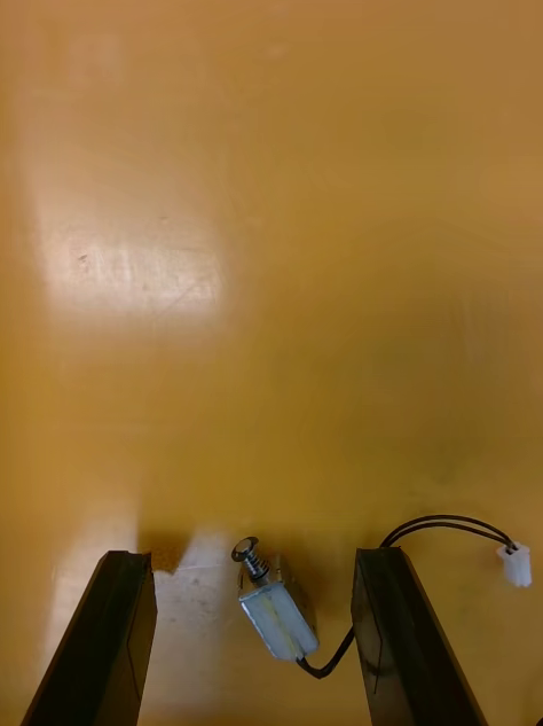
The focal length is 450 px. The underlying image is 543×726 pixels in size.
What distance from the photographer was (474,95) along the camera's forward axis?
9.1 centimetres

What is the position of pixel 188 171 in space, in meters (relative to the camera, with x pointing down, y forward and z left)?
(-0.041, 0.094, 0.018)

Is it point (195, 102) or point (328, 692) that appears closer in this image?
point (195, 102)

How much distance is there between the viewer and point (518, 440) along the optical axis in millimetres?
104

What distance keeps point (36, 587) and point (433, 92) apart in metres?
0.147

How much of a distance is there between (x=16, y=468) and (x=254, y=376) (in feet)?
0.203

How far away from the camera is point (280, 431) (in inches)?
4.10

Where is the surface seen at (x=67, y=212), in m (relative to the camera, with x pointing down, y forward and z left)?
(-0.033, 0.096, 0.045)

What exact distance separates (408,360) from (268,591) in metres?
0.060

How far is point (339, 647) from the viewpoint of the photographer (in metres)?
0.111

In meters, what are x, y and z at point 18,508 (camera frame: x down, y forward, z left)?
(0.036, 0.108, 0.062)

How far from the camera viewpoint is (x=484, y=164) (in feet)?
0.306

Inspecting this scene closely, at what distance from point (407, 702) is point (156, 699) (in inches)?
3.17

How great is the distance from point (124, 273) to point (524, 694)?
0.141m

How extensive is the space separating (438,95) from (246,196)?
0.145 feet

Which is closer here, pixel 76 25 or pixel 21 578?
pixel 76 25

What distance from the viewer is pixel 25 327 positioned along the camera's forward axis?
10.0 centimetres

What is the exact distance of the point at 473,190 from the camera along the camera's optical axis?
0.094 meters

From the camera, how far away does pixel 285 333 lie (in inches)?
3.94

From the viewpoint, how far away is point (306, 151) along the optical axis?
93 mm
